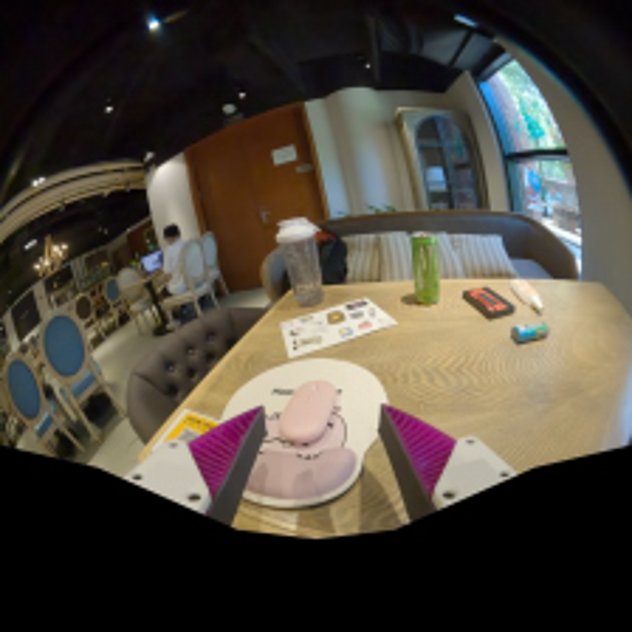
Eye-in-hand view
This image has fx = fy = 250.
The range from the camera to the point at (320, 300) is 24.9 in.
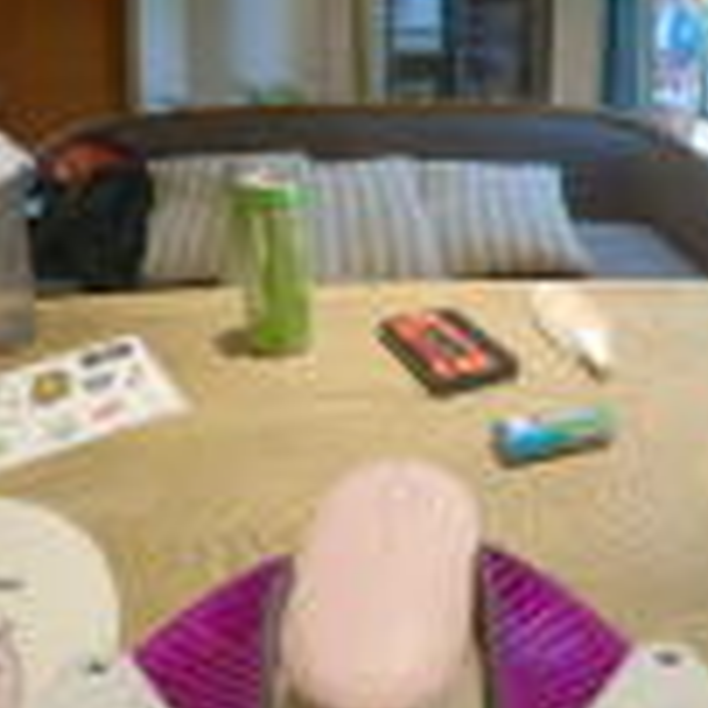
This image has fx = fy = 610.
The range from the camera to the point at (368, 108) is 60.4 in.
